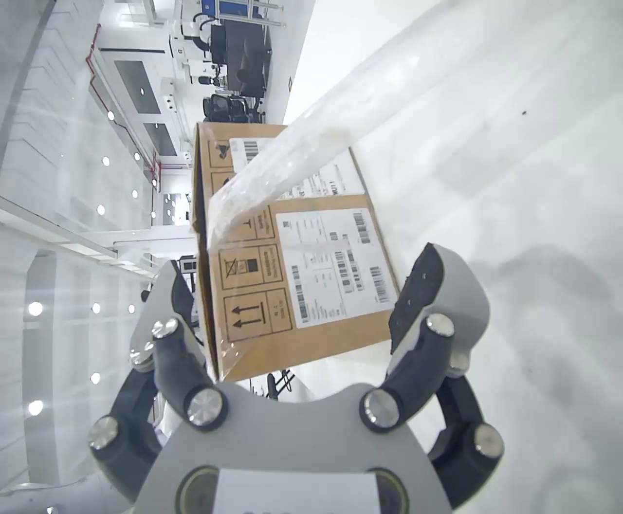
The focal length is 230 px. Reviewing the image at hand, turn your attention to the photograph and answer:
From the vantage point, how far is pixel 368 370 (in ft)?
0.914

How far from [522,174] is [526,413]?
0.417 feet

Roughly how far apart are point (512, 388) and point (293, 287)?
15.3 cm

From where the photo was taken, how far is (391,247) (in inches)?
8.43

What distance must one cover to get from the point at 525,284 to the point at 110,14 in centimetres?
679.6

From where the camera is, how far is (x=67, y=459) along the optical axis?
133.75 inches

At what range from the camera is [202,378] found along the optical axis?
0.216 feet

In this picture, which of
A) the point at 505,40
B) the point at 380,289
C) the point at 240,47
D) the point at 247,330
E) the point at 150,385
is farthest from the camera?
the point at 240,47

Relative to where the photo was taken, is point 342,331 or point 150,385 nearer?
point 150,385

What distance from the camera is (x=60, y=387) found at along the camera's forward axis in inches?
142.14

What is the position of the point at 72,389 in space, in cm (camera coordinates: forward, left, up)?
(384.6, 404.3, -249.8)

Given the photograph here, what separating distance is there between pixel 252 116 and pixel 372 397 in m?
5.011

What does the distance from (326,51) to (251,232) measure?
26.0cm

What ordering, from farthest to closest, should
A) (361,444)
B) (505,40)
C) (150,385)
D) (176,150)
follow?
1. (176,150)
2. (505,40)
3. (150,385)
4. (361,444)

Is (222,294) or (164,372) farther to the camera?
(222,294)

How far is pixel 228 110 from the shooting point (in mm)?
4007

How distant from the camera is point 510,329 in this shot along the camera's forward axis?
0.393 feet

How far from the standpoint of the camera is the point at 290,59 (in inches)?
102.26

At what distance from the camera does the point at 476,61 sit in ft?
0.387

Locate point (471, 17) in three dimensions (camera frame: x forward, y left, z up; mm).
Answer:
(114, -97, 131)

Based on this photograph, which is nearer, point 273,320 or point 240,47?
point 273,320

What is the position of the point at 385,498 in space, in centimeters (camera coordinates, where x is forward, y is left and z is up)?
(4.3, -1.8, -5.1)

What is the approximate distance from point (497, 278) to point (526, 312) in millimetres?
22
